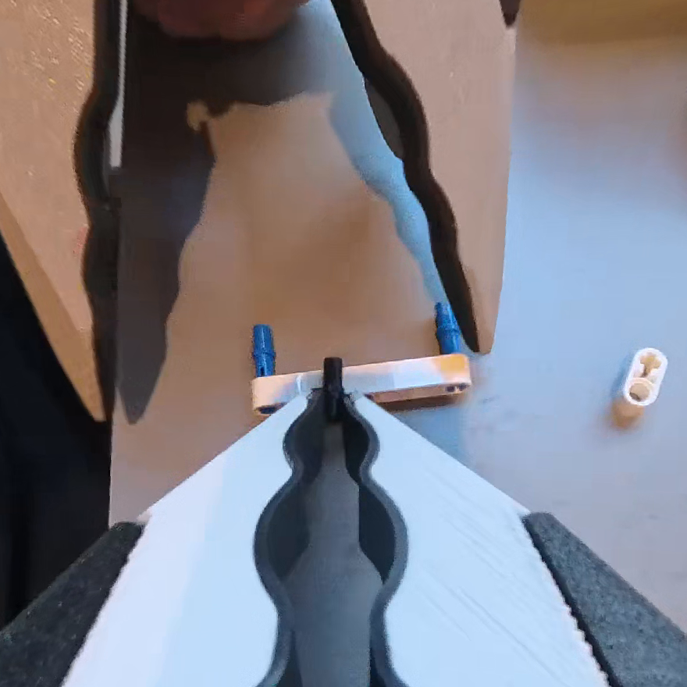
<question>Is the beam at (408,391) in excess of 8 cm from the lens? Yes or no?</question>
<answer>yes</answer>
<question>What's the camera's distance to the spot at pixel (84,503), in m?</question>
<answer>0.265 m</answer>
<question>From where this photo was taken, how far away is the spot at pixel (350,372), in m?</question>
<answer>0.161 m</answer>
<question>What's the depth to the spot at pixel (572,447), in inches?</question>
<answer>6.0 in</answer>
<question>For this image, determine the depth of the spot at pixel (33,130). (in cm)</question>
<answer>12.2 cm</answer>
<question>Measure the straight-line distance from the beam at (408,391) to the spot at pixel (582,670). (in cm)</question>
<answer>9.5 cm</answer>
